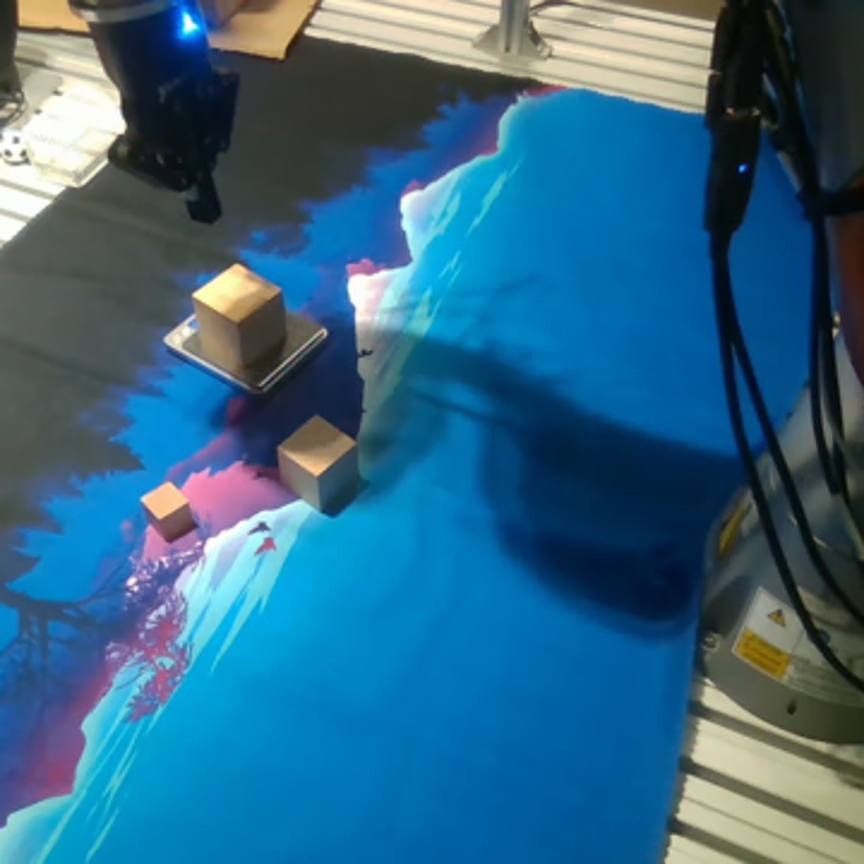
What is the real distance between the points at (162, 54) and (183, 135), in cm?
6.8
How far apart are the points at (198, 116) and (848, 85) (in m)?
0.449
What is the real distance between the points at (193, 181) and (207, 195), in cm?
2.3
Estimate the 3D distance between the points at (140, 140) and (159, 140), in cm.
1.8
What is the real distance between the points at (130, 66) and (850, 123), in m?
0.445
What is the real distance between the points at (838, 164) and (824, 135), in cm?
1.5
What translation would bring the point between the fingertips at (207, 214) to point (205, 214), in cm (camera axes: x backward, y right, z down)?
1.5, 0.0, 0.3
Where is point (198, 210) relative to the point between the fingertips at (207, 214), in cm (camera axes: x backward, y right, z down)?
2.1, -0.5, 0.1
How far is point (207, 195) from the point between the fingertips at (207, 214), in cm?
2.4
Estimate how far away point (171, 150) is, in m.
0.789
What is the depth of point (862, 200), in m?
0.495
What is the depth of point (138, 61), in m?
0.720
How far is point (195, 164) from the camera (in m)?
0.801
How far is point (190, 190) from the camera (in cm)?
81.2
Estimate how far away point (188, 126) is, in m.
0.776
